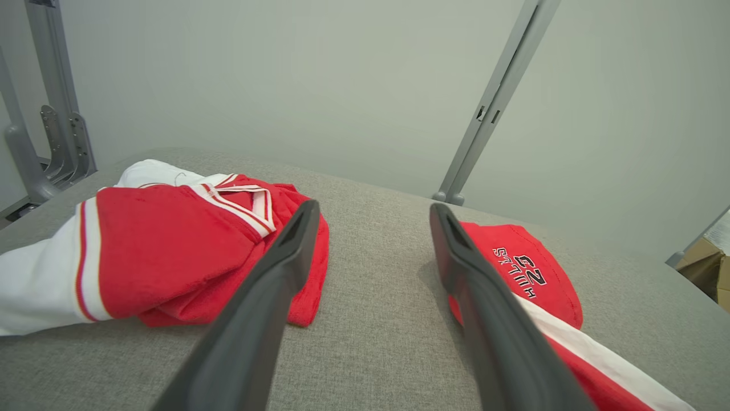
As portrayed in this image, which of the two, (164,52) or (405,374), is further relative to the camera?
(164,52)

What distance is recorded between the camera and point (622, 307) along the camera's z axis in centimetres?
34.5

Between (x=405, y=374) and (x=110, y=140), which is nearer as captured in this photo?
(x=405, y=374)

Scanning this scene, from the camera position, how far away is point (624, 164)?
71.7cm

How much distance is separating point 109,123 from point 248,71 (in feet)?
1.220

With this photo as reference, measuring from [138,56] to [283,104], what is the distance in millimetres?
299

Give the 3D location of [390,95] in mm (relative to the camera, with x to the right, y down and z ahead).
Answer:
(57, -218, 601)

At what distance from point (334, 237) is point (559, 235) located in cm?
41.7

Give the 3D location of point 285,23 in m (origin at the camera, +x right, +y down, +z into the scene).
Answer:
(-0.148, -0.323, 0.512)

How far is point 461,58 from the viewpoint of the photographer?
1.853 feet

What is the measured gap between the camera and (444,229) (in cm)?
9.4

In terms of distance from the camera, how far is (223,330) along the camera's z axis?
2.41 inches

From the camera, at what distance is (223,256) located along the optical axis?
195 millimetres

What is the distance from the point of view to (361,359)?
8.34 inches

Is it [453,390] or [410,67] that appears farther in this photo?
[410,67]

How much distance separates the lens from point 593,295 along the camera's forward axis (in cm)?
35.2

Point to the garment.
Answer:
(512, 262)

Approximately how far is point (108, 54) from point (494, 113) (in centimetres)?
83.2

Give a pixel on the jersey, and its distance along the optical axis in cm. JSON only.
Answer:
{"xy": [170, 240], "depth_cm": 18.2}
